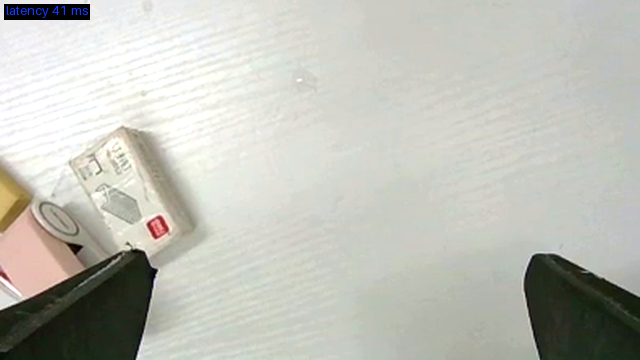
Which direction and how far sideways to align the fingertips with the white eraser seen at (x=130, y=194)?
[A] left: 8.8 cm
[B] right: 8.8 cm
A

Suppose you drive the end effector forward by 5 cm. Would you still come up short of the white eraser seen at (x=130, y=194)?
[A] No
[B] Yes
B

